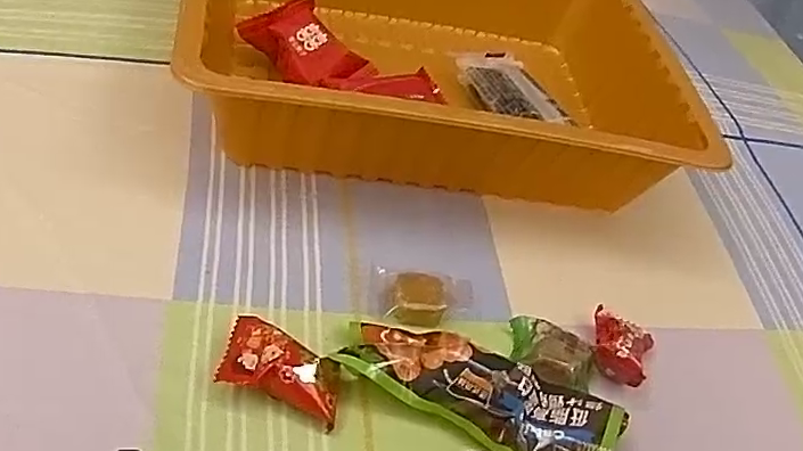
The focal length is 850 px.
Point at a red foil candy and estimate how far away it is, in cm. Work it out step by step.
Location: (272, 365)
Endpoints: (226, 344), (335, 391)
Size in the image = sqrt((335 - 226)**2 + (391 - 344)**2) = 119 px
Real size ~ 4.4 cm
Distance from the camera = focal length * real size / size in the image = 850 * 4.4 / 119 = 31.4 cm
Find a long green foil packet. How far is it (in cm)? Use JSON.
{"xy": [486, 399], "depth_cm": 30.7}
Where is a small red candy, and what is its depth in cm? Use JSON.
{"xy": [623, 342], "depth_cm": 34.8}
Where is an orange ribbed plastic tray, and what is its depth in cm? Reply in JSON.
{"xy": [663, 78], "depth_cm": 44.0}
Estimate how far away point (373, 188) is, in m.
0.419
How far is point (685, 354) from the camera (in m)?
0.375
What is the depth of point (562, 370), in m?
0.339
